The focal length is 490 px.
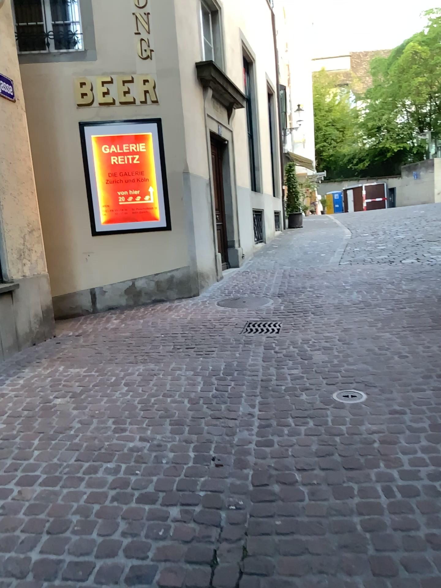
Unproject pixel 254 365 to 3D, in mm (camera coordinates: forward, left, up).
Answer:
(3826, -278, -608)

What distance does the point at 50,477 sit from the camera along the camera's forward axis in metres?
2.28

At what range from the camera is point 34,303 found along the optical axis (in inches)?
189

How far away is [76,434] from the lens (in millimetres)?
2707

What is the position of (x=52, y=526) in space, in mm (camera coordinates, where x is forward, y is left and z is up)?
(1946, 664, -950)

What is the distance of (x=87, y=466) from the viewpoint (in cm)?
237

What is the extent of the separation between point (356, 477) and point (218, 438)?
77 centimetres

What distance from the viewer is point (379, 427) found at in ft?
8.55

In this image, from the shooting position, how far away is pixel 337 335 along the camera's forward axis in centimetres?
433

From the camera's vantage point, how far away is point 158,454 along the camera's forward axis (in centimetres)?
247

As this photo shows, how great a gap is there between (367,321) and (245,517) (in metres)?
2.96

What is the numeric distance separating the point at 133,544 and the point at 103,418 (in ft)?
3.77

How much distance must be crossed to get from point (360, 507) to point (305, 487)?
260mm

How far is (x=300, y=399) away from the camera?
308cm

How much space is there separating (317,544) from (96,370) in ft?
8.00

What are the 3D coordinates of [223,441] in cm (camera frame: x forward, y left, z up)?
(261, -2, -82)

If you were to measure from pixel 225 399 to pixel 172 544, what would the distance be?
53.9 inches

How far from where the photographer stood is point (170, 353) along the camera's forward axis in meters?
4.23
